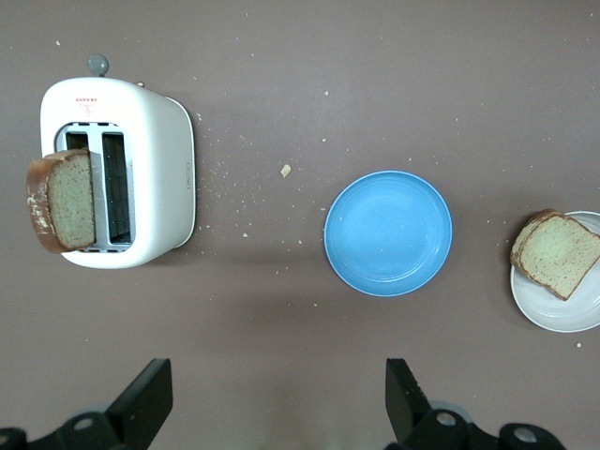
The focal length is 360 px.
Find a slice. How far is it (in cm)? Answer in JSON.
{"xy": [59, 178], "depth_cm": 36.2}
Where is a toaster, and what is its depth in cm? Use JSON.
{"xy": [136, 131], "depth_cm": 40.6}
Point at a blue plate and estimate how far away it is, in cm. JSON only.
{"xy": [388, 224], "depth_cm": 57.7}
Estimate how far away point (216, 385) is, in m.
0.631
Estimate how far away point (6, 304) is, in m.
0.609
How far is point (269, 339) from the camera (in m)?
0.616
